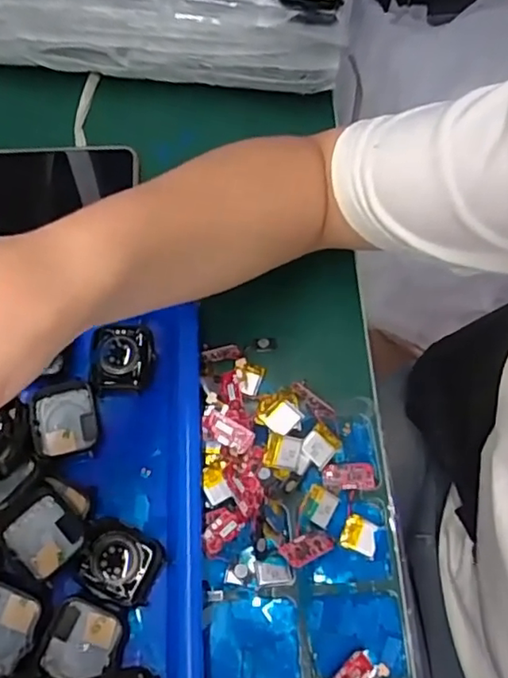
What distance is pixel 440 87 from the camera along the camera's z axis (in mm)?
796

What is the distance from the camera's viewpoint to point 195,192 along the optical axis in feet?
0.903

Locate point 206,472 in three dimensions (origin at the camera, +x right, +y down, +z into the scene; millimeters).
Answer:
(-26, 74, 331)

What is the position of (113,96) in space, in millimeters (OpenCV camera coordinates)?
(-107, -184, 464)

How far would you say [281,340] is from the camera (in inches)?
15.17

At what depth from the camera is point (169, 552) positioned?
318 mm

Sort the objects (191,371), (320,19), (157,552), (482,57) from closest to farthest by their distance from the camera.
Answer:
(157,552) < (191,371) < (320,19) < (482,57)

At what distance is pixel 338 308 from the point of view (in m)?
0.387

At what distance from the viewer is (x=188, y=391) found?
0.350 meters

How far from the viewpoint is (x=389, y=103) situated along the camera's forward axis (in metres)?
0.808

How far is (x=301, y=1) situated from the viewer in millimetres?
401

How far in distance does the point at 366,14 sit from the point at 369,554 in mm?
742

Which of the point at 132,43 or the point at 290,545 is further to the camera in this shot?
the point at 132,43

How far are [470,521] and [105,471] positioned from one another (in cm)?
26.2

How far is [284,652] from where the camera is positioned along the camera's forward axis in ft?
1.011

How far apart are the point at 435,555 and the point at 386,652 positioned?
0.184m

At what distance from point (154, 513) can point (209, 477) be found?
35 mm

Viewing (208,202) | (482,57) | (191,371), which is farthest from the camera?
(482,57)

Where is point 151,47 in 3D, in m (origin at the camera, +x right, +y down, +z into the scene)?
(-0.072, -0.204, 0.431)

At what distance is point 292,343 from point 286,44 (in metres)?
0.209

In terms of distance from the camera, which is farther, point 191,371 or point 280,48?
point 280,48

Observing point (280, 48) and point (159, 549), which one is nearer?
point (159, 549)

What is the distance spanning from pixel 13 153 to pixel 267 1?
20.3cm
